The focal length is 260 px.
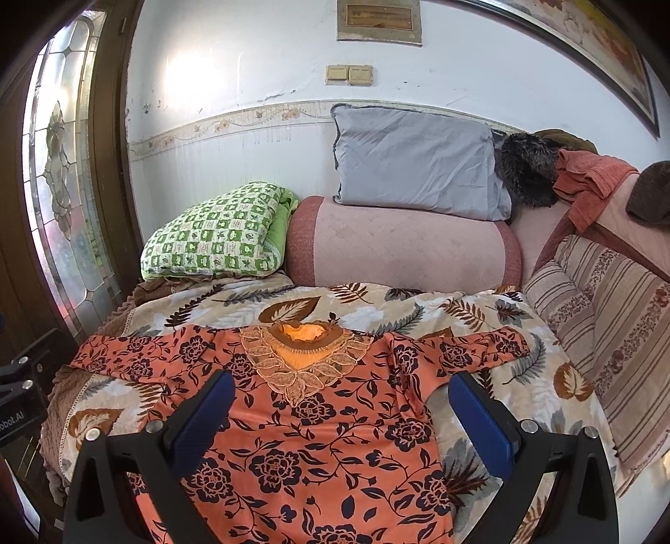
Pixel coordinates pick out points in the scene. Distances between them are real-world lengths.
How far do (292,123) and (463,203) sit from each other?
0.688 metres

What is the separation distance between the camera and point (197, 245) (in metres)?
0.677

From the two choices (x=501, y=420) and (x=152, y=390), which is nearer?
(x=501, y=420)

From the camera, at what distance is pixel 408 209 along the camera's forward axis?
80.0cm

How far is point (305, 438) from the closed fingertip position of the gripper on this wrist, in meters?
0.287

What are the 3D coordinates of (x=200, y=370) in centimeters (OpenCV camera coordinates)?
(-27.8, 15.2, 44.3)

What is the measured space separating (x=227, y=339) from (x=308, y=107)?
0.846 m

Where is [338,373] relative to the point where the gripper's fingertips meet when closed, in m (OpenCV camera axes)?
(-0.003, 0.112, 0.343)

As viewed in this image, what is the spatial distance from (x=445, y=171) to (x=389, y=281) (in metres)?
0.425

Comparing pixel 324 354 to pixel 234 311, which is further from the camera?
pixel 234 311

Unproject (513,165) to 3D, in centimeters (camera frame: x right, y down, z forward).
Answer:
(64.1, -47.9, 69.9)

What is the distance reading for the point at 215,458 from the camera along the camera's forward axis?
0.286 meters

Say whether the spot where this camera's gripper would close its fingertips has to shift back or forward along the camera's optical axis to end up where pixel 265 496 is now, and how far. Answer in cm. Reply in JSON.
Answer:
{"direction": "forward", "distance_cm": 12.8}

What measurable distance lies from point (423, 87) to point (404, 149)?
1.053ft

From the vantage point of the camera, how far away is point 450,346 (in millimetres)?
482

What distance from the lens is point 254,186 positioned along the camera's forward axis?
842 millimetres

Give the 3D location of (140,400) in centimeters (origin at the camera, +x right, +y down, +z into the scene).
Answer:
(-38.9, 20.6, 35.6)

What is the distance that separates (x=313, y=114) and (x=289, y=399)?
93.3 centimetres

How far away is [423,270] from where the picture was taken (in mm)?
743

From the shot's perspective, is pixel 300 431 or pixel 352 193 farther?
pixel 352 193

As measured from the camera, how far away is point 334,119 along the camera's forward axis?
0.749m

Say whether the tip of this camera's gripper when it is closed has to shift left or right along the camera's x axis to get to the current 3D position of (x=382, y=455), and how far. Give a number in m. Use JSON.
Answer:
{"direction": "right", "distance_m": 0.060}

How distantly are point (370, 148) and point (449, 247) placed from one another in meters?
0.409

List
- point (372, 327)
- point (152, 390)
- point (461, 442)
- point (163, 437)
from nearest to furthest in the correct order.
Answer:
point (163, 437) < point (461, 442) < point (152, 390) < point (372, 327)

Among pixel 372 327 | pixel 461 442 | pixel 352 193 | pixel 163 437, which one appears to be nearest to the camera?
pixel 163 437

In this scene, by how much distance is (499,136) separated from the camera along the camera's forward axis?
0.696m

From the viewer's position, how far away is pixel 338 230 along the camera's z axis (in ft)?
2.477
